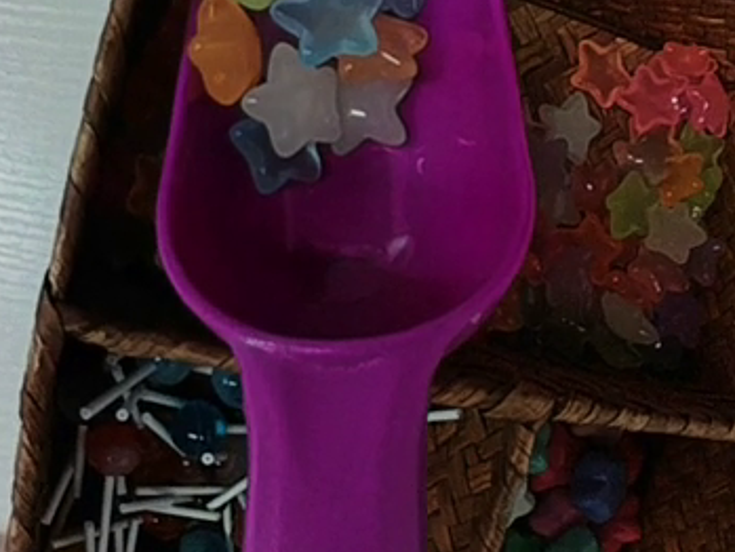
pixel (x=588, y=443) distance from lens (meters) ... 0.220
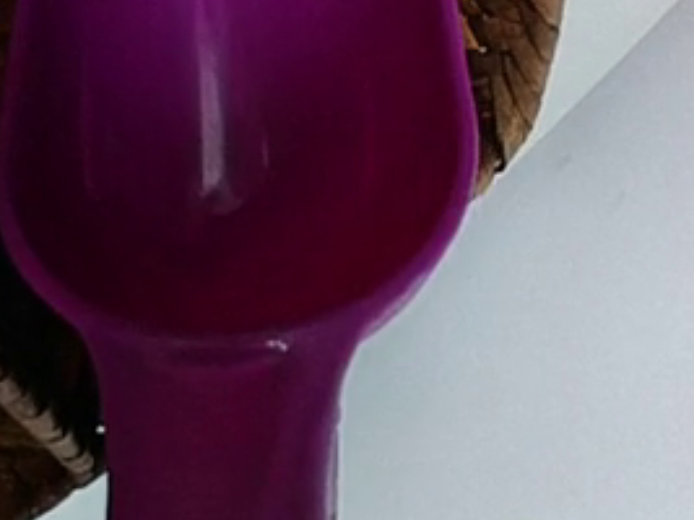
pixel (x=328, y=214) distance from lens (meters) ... 0.110
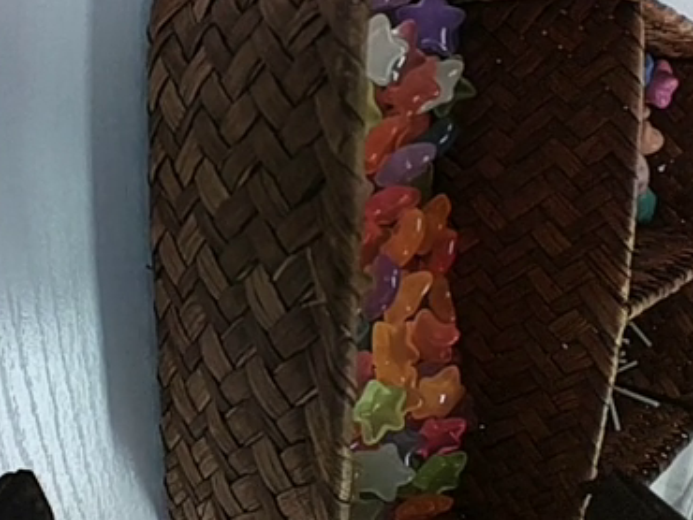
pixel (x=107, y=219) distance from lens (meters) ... 0.156
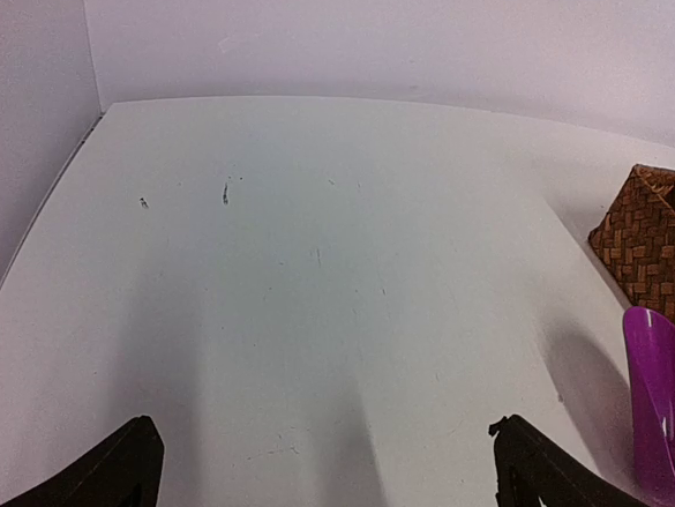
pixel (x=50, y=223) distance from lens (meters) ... 0.242
